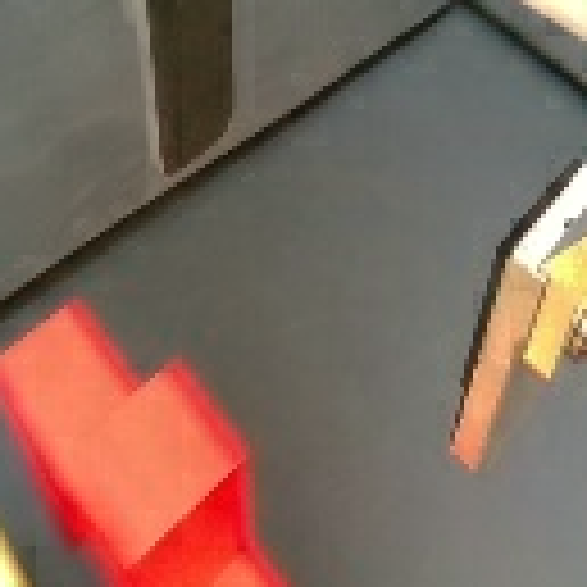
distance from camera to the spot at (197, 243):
13.8 inches
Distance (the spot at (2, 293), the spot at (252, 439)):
4.9 inches
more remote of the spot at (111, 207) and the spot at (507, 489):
The spot at (111, 207)
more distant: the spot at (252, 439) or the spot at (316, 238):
The spot at (316, 238)
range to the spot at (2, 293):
12.5 inches
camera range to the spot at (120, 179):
13.6 inches
